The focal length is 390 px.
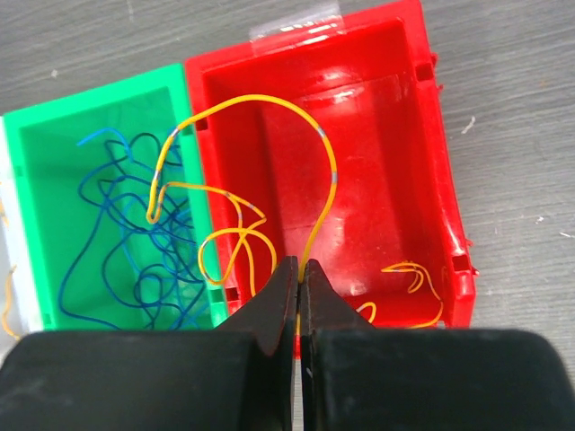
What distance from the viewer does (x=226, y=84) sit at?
8.39 inches

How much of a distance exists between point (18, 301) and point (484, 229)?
0.373m

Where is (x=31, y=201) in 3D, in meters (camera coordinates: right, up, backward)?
(-0.149, 0.008, -0.233)

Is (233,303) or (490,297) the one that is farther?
(490,297)

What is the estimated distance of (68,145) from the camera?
0.828 ft

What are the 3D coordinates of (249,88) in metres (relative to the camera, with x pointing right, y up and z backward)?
(-0.021, 0.072, -0.223)

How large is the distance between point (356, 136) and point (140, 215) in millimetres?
166

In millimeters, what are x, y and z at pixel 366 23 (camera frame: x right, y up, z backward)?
(36, 88, -177)

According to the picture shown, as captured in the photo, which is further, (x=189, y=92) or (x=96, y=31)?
(x=96, y=31)

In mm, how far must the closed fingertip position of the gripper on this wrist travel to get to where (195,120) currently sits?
100

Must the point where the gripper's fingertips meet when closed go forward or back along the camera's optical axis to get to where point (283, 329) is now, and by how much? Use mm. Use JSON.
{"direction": "back", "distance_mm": 69}

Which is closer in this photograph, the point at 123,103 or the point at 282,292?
the point at 282,292

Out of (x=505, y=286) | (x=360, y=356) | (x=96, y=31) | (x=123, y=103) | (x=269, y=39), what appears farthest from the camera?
(x=96, y=31)

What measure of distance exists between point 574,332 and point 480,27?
19.8 cm

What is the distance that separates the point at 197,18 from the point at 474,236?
0.805 feet

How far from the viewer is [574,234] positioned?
226 mm

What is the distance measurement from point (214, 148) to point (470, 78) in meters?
0.164

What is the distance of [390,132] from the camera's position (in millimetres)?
247

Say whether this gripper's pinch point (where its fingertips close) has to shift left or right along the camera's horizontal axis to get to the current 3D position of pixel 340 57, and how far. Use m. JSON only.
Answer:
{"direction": "right", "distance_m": 0.024}

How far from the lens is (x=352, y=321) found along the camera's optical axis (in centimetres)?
8.4

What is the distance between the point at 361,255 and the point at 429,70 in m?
0.126

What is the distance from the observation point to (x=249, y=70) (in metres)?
0.202

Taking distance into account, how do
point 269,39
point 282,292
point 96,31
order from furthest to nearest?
point 96,31, point 269,39, point 282,292

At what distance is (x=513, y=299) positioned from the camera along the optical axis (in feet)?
0.777

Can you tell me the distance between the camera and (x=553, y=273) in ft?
0.754

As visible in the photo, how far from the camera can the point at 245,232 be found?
20.9 cm

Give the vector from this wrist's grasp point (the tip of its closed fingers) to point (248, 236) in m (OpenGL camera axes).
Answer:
(-0.025, 0.008, -0.063)
